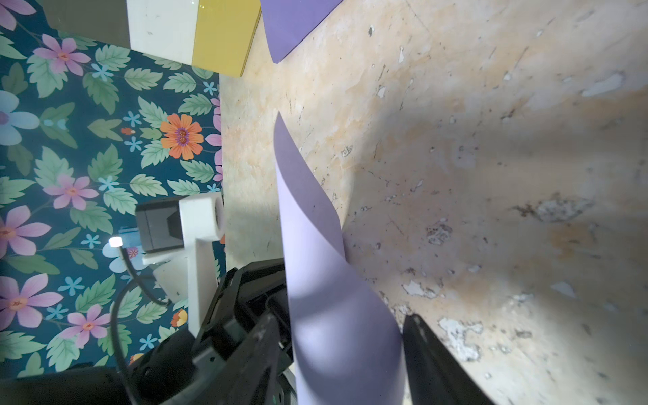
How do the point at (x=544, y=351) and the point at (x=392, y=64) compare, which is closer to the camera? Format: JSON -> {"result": "point at (x=544, y=351)"}
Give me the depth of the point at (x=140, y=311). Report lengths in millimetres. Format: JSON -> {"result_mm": 523}
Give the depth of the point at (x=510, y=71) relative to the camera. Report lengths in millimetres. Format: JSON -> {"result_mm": 108}
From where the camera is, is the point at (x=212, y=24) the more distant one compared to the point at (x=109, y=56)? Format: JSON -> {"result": false}
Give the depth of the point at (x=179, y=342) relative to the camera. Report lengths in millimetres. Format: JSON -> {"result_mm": 158}
